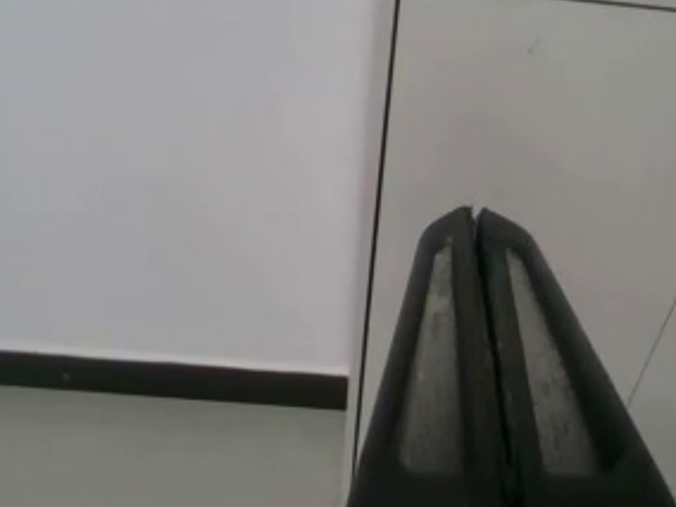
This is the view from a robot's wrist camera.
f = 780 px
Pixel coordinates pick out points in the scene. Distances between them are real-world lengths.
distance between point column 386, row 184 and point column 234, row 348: 58 cm.
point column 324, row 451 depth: 103 cm.
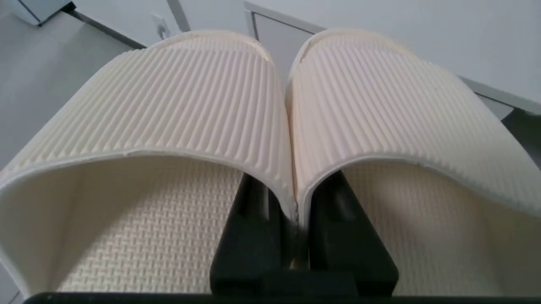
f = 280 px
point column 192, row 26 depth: 72 cm.
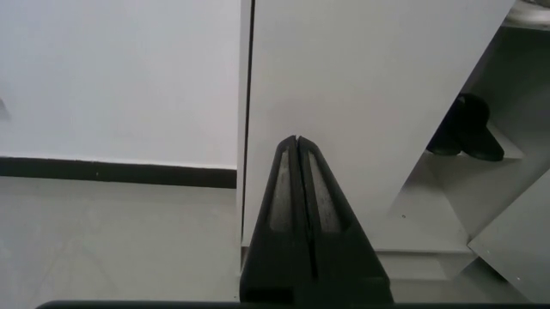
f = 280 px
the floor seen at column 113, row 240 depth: 62 cm.
